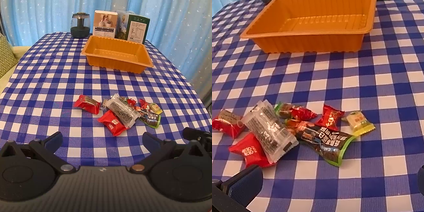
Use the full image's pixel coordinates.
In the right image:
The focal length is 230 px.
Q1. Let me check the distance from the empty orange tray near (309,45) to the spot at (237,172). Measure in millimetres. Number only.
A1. 277

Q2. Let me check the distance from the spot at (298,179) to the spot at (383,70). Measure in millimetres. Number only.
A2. 237

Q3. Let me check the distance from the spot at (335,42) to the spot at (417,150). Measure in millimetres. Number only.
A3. 253

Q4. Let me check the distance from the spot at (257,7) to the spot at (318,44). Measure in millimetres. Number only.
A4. 455

